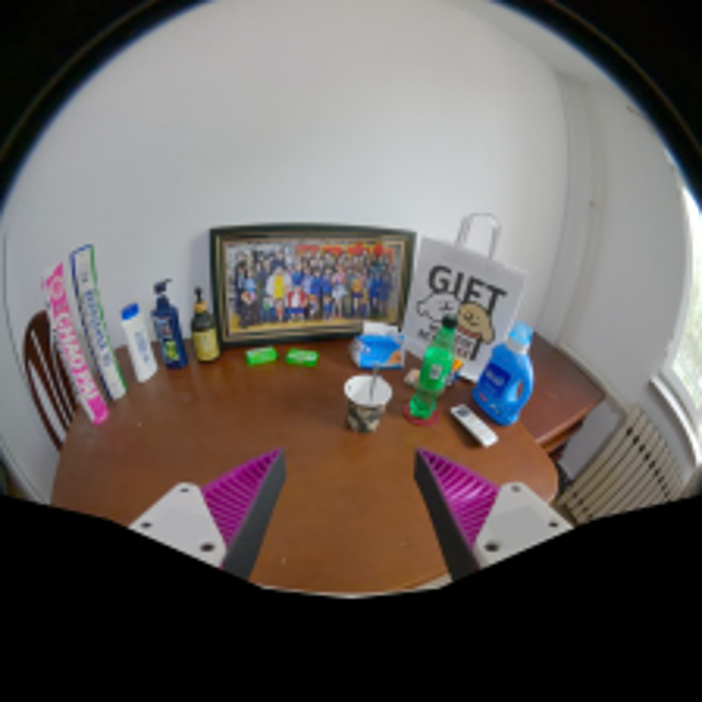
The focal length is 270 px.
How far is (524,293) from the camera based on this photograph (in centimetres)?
121.4

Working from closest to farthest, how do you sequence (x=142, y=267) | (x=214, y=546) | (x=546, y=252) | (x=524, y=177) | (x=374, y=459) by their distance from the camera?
(x=214, y=546), (x=374, y=459), (x=142, y=267), (x=524, y=177), (x=546, y=252)

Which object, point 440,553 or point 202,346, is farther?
point 202,346

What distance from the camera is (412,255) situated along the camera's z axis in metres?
0.833

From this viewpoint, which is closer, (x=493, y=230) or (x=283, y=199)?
(x=493, y=230)

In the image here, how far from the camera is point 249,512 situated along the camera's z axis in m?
0.086

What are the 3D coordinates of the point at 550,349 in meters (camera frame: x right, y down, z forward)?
(1.045, -0.003, 1.164)

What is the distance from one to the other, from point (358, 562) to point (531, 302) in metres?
1.489

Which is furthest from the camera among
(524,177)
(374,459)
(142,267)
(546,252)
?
(546,252)

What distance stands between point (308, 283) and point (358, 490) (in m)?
0.573

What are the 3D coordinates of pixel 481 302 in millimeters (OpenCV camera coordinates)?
(337, -124, 652)

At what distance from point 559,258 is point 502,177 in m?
0.682

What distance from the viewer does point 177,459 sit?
1.399 ft

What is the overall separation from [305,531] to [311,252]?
69.0cm

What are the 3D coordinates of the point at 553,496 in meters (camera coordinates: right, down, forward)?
(0.442, 0.322, 0.403)

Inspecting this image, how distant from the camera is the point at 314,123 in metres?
0.573

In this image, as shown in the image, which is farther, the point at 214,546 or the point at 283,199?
the point at 283,199

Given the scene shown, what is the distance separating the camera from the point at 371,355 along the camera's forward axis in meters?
0.747

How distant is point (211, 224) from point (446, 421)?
0.812 m

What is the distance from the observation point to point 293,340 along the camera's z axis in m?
0.819

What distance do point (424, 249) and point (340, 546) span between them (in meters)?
0.715

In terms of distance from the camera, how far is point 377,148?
670 millimetres

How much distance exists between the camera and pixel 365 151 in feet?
2.186
